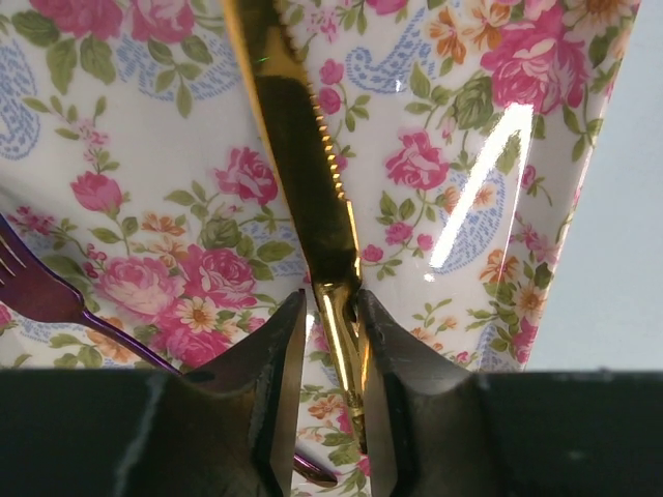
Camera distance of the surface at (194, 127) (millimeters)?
119 mm
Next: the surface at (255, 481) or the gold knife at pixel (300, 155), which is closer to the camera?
the surface at (255, 481)
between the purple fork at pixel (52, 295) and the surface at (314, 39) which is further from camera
the purple fork at pixel (52, 295)
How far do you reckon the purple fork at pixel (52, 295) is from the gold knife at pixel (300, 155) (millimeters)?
97 mm
